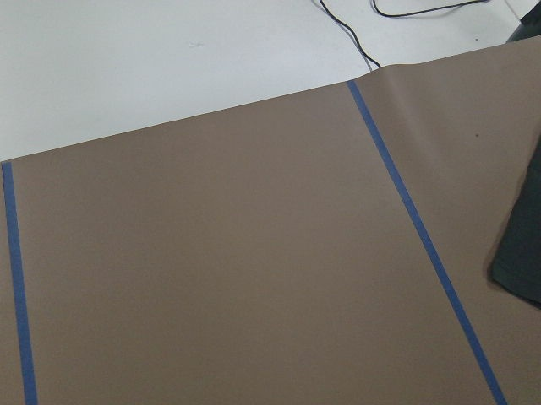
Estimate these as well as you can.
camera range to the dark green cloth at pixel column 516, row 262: 41.3 cm
